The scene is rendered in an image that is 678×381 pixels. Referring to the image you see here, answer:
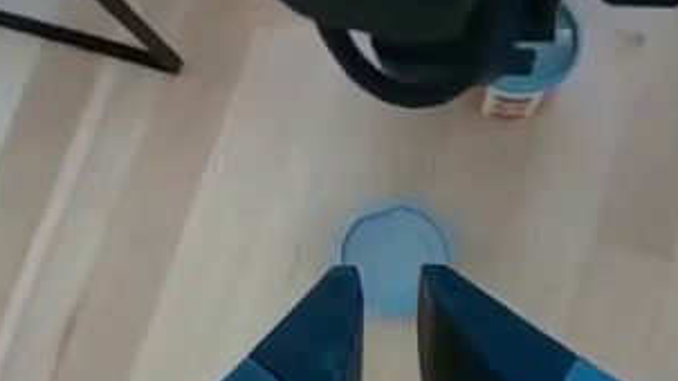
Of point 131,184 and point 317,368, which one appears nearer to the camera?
point 317,368

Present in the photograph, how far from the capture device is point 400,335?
43.1 centimetres

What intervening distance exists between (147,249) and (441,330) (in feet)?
1.284

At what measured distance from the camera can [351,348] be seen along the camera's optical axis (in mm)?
77

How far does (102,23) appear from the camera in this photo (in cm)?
48.6

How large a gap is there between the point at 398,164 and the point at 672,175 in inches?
6.29

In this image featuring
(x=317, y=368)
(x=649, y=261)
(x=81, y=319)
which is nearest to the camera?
(x=317, y=368)

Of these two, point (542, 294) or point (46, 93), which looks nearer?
point (542, 294)

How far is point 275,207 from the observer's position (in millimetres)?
452

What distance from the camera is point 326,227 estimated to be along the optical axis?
447 millimetres

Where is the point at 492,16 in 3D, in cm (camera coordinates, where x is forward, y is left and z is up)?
(23.4, -4.9, 5.6)

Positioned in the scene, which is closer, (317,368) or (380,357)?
(317,368)

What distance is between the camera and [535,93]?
390 millimetres

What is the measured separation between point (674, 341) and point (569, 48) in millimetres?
175

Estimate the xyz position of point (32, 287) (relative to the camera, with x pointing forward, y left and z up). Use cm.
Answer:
(46.1, 19.7, -6.3)

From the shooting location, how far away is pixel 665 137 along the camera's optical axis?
17.05 inches

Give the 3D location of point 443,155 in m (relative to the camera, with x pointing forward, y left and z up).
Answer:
(0.446, -0.063, 0.021)

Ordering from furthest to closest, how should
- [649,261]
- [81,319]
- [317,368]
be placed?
[81,319]
[649,261]
[317,368]

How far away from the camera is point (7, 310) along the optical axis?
1.510 feet

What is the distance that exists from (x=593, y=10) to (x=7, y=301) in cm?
41.4

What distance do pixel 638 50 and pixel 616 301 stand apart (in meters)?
0.152

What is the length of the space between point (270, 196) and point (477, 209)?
0.126 metres

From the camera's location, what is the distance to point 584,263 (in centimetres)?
42.6
